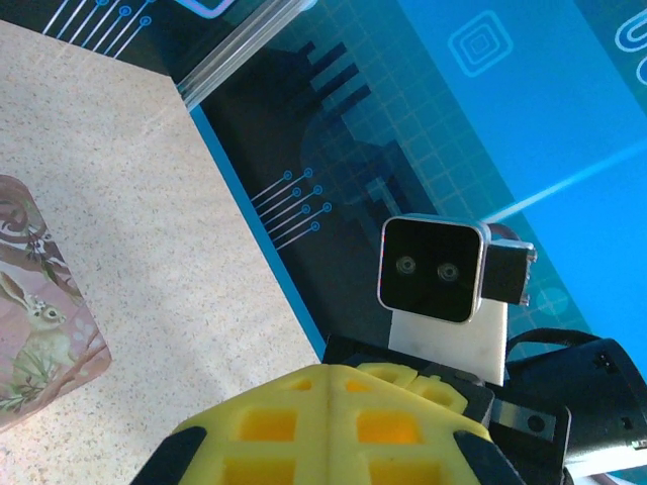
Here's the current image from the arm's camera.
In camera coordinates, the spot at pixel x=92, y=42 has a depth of 58.7cm.
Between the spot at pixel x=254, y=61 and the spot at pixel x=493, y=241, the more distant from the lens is the spot at pixel x=254, y=61.
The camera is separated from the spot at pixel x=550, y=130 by 57.4cm.
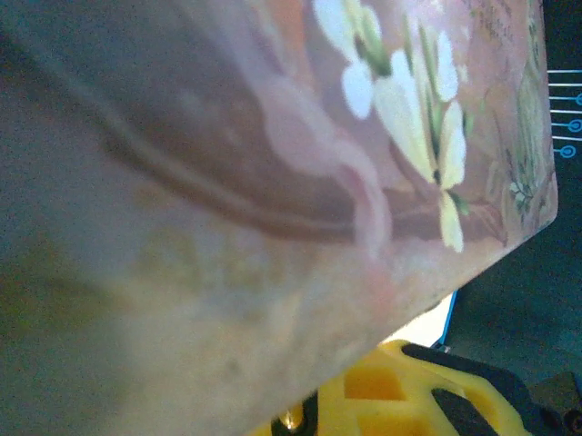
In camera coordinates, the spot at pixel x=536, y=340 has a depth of 55.0cm.
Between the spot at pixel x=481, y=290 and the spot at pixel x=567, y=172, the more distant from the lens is the spot at pixel x=481, y=290.
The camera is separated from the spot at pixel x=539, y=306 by 54.5cm.
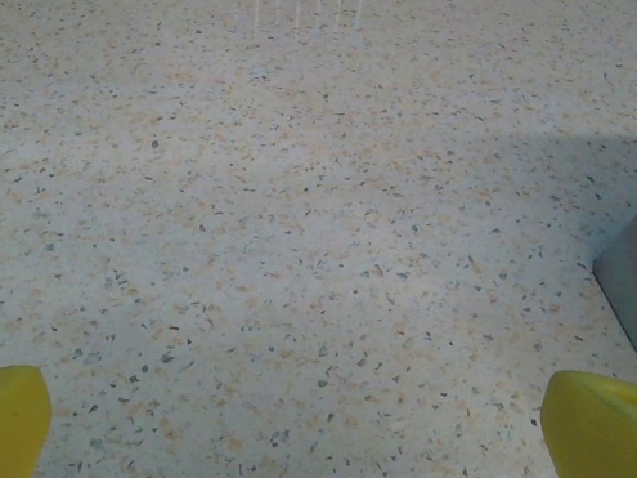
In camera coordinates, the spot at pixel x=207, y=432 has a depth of 15.7cm.
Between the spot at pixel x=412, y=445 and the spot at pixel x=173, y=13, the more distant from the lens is the spot at pixel x=173, y=13.
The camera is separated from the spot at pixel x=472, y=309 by 19.6cm.
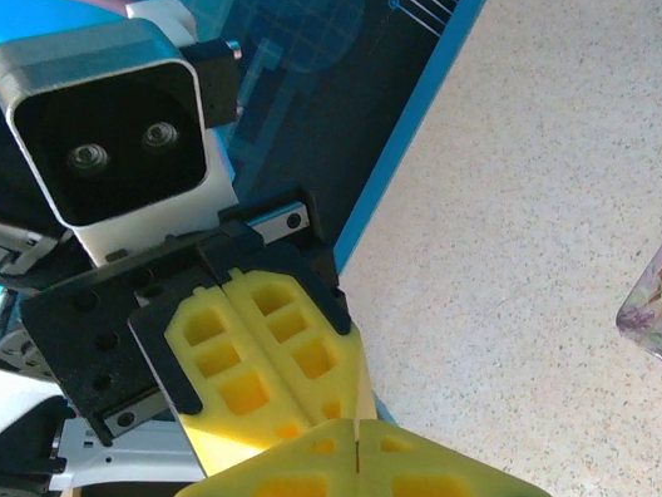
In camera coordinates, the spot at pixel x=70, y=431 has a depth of 43.6cm.
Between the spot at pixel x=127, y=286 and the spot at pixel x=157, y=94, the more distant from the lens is the spot at pixel x=127, y=286.
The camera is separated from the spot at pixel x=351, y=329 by 13.2cm.
